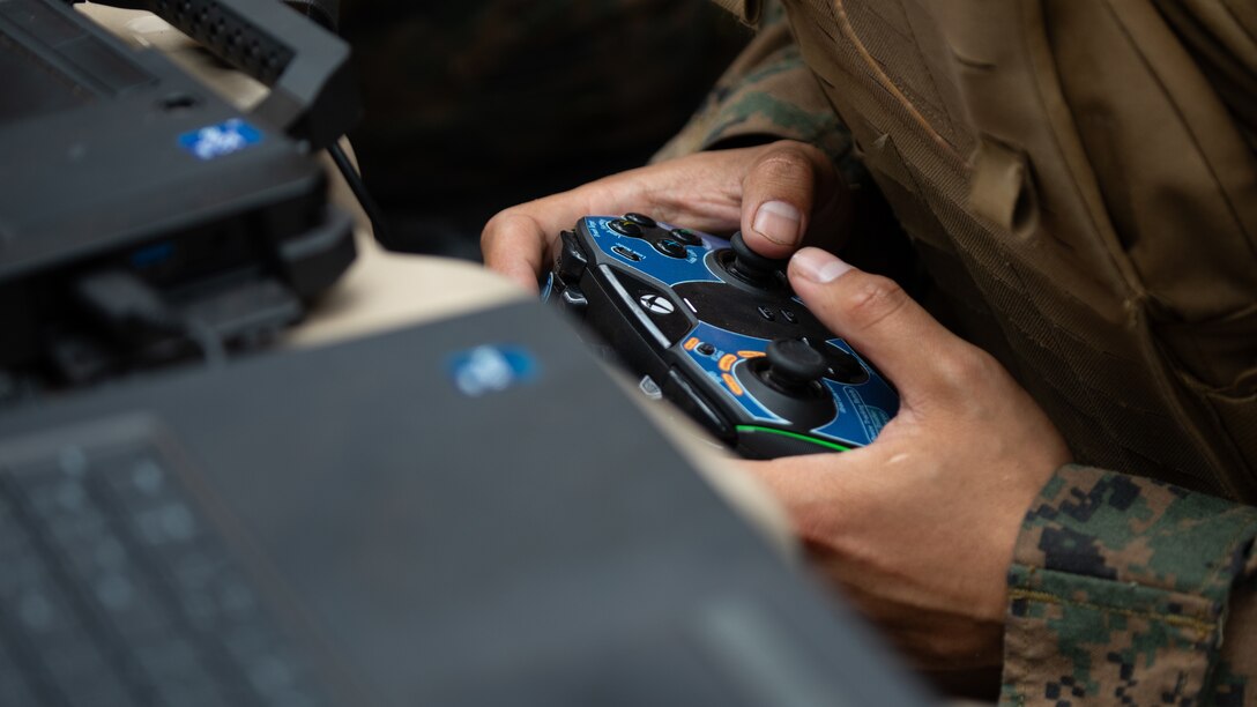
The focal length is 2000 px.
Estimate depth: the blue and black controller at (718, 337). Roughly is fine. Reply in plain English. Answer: It's 675 mm away.
